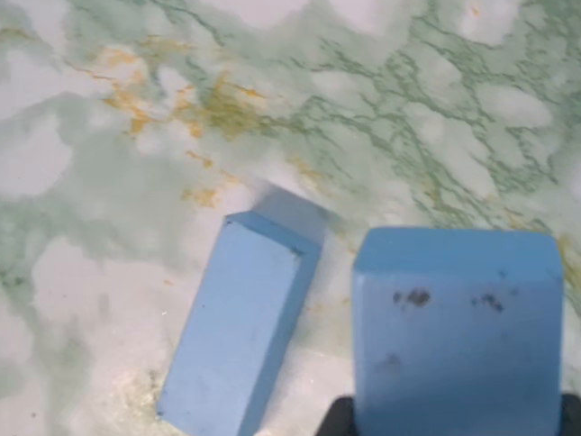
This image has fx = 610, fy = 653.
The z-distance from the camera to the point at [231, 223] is 195 millimeters.
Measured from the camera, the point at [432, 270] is 78 millimeters away.
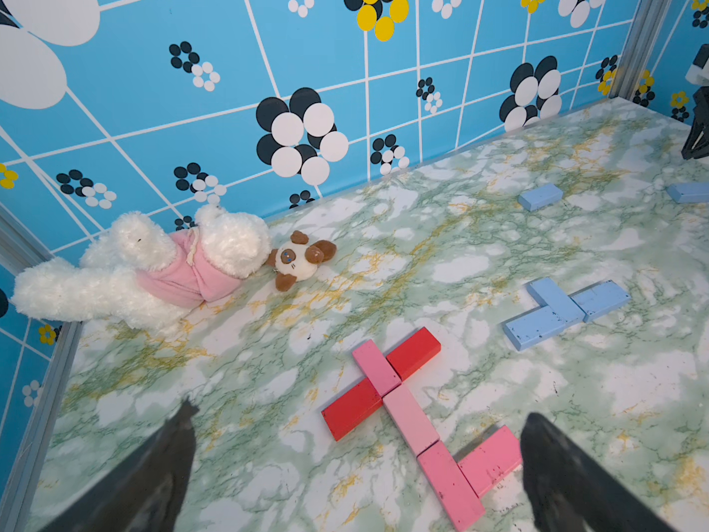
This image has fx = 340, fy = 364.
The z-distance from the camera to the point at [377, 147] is 656 millimeters.
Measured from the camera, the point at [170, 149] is 519 millimeters away.
